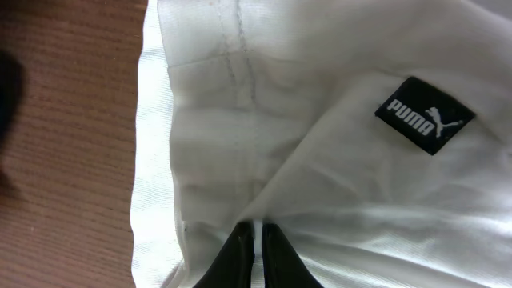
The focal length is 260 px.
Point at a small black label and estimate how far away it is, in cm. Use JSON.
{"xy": [420, 110], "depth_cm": 8.0}
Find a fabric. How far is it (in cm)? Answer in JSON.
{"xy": [392, 214], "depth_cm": 8.8}
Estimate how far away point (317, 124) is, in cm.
8.5
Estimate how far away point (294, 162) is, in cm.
8.8
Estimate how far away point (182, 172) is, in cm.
9.4
